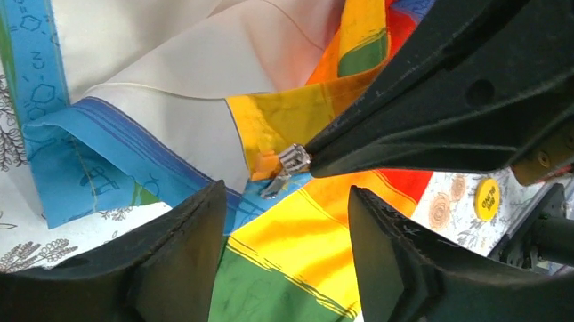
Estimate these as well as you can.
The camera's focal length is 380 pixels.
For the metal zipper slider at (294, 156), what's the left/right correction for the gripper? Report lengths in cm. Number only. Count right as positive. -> +0.3
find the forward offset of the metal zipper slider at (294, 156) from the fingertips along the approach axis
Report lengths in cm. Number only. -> 1.3
